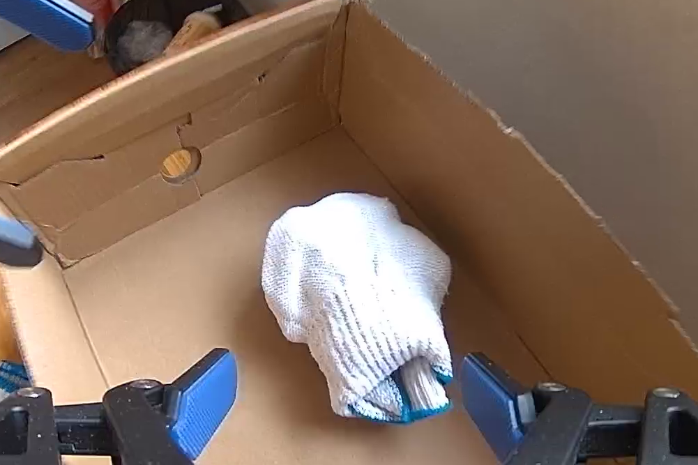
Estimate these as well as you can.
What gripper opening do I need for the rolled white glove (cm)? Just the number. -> 8.6
